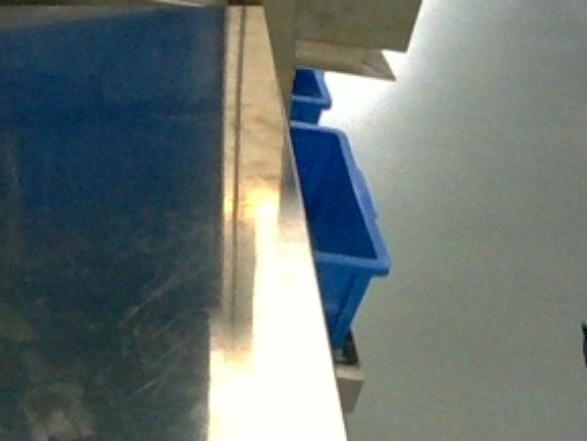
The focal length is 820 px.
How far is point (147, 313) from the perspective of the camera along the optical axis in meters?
0.403

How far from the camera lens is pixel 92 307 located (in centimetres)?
40.2

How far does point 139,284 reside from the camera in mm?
420

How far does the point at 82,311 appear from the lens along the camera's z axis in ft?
1.311

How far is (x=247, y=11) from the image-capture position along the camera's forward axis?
2.381 ft

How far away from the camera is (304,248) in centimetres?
45.6

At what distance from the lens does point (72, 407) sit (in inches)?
13.80

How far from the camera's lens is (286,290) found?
426mm

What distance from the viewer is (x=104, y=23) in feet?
2.257
